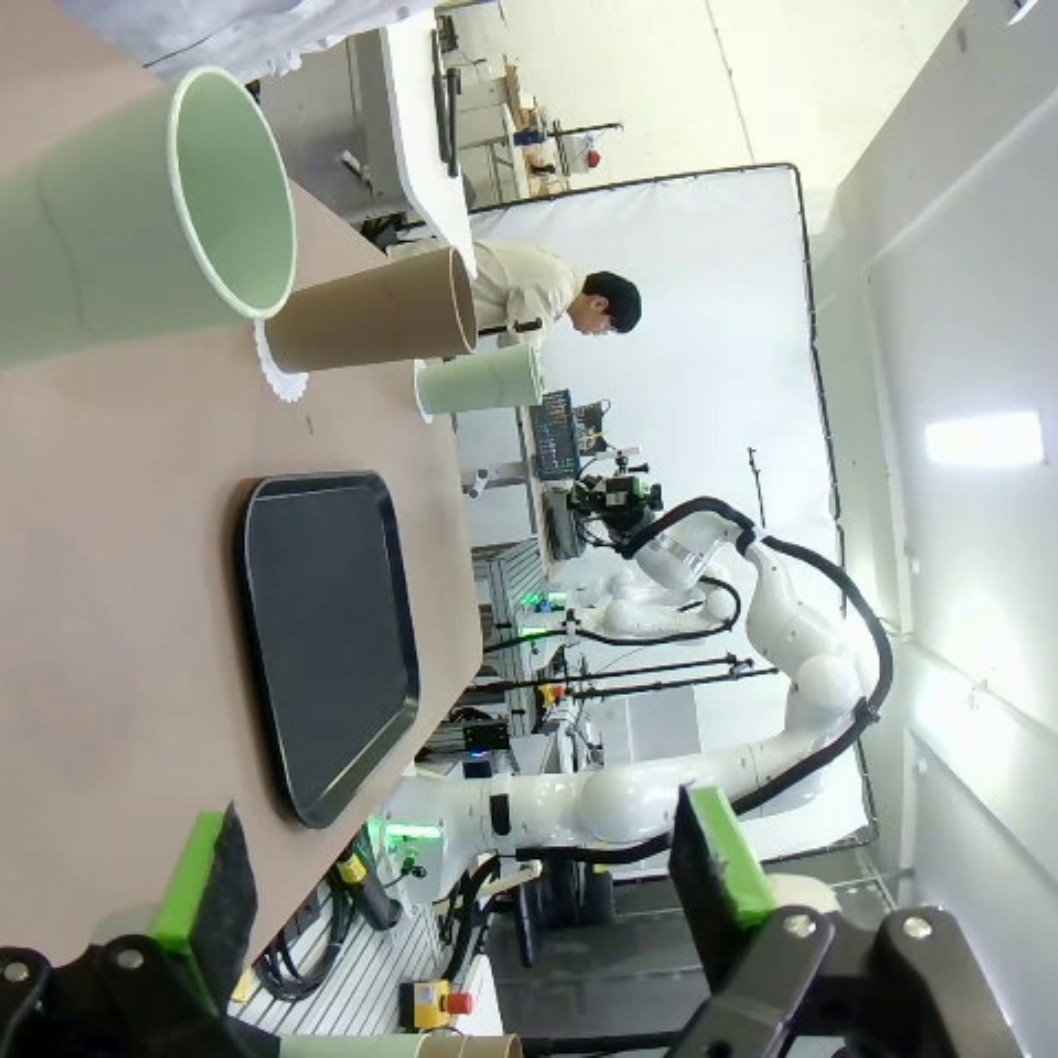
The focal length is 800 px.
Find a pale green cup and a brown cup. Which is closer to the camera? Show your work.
Pale green cup: pixel (501, 375), depth ~ 104.7 cm
Brown cup: pixel (404, 309), depth ~ 59.6 cm
Comparison: 59.6 < 104.7
Closer: brown cup
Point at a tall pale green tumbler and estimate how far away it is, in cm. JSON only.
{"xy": [148, 225], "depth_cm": 19.9}
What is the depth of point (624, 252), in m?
3.440
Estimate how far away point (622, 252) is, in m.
3.440
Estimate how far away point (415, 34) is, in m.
1.437
